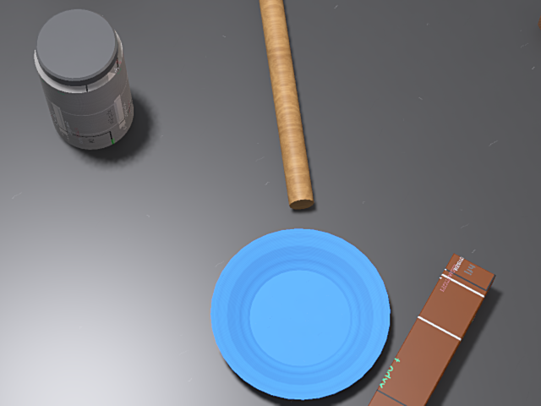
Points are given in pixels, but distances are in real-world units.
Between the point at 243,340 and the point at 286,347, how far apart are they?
0.043m

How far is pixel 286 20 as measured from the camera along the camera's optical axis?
5.091 feet

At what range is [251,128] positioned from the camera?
150.3 cm

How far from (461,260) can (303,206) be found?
168 millimetres

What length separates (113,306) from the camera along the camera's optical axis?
142.8 cm

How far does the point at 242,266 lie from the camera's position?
56.20 inches

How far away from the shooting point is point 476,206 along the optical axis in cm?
147.0

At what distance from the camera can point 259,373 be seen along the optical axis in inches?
54.62

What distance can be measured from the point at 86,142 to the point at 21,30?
6.38 inches

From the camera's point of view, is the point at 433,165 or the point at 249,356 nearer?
the point at 249,356

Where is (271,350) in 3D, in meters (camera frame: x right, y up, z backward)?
(0.001, -0.141, -1.407)

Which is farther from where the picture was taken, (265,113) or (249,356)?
(265,113)

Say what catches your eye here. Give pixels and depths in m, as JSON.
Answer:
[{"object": "jar", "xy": [84, 79], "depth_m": 1.356}]

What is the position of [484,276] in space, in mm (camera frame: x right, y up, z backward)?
(205, -70, -1405)

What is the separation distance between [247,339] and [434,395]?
0.186 meters

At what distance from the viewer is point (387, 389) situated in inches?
53.60

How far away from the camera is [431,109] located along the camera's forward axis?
151.2 cm
